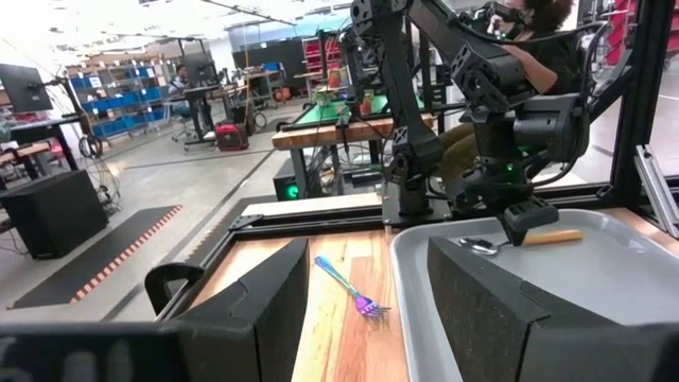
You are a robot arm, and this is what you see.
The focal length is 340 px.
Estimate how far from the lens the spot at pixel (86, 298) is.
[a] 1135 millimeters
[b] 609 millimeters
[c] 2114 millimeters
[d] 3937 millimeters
[c] 2114 millimeters
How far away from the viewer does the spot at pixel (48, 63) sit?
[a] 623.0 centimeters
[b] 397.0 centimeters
[b] 397.0 centimeters
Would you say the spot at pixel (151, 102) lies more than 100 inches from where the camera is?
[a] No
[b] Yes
[b] Yes
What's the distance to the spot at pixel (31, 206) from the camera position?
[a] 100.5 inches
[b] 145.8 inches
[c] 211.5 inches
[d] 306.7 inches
[a] 100.5 inches
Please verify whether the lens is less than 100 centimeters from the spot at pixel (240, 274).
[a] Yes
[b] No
[a] Yes
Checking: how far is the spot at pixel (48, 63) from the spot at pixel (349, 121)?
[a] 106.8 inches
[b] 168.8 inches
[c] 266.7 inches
[b] 168.8 inches
